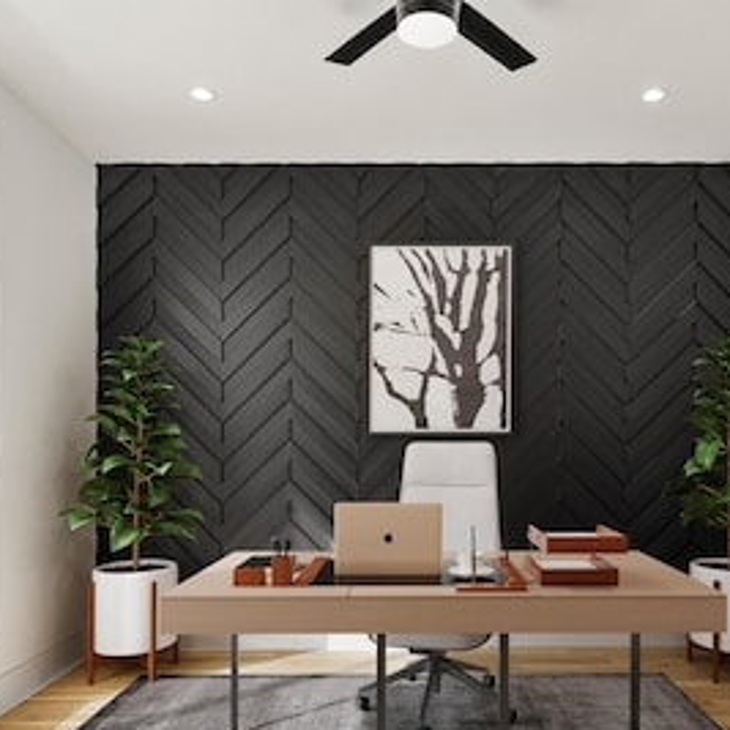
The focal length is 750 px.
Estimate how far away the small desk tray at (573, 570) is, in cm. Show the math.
Edge pixels: (529, 570), (618, 571)
Real span: about 25.7 cm
Span in pixels = sqrt((618 - 529)^2 + (571 - 570)^2) = 89 px
Distance = focal length * real span / span in pixels = 750 * 25.7 / 89 = 216.6 cm
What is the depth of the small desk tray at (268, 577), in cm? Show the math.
Edge pixels: (232, 571), (331, 571)
Real span: about 29.7 cm
Span in pixels = 331 - 232 = 99 px
Distance = focal length * real span / span in pixels = 750 * 29.7 / 99 = 225.0 cm
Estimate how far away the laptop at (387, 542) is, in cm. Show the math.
Edge pixels: (332, 542), (442, 542)
Real span: about 32.9 cm
Span in pixels = 442 - 332 = 110 px
Distance = focal length * real span / span in pixels = 750 * 32.9 / 110 = 224.3 cm
